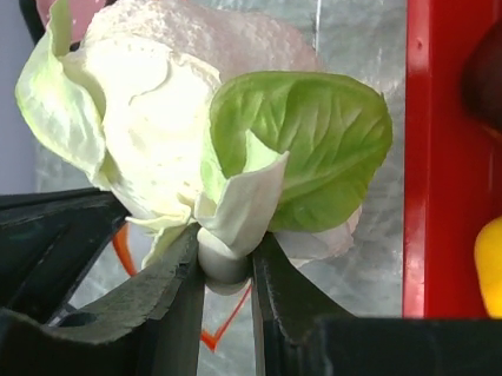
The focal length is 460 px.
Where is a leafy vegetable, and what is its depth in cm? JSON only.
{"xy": [325, 118], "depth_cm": 12.5}
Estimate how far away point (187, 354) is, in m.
0.098
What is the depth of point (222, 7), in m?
0.419
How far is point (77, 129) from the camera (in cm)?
14.3
